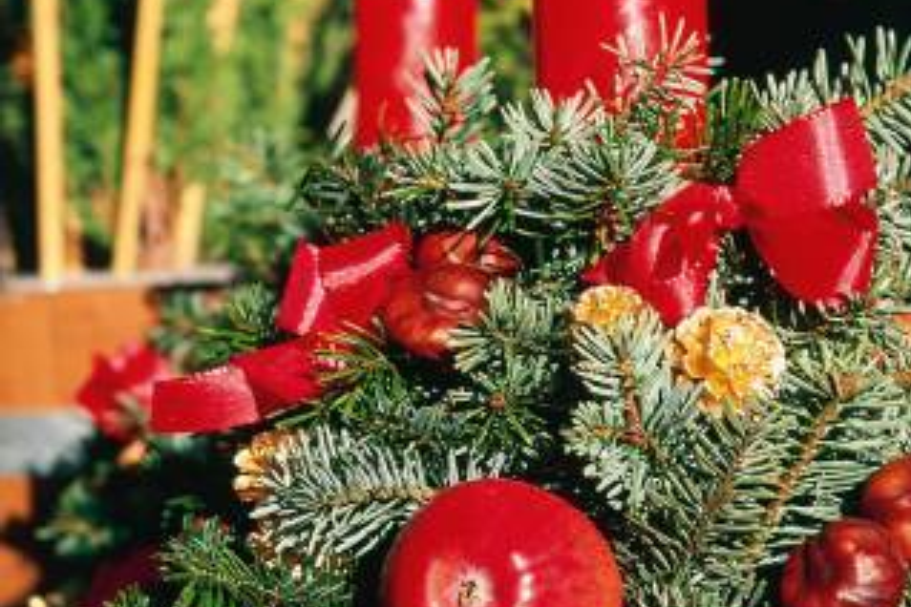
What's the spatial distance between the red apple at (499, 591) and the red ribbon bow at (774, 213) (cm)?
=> Around 14.1 cm.
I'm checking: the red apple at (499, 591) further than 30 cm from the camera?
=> Yes.
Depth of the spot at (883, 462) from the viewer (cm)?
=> That's 81.0 cm.
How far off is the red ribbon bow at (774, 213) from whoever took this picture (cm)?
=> The camera is 79.1 cm from the red ribbon bow at (774, 213).
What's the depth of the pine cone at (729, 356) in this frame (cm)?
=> It's roughly 77.3 cm from the lens.
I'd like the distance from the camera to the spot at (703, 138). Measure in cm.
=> Its depth is about 83.7 cm.
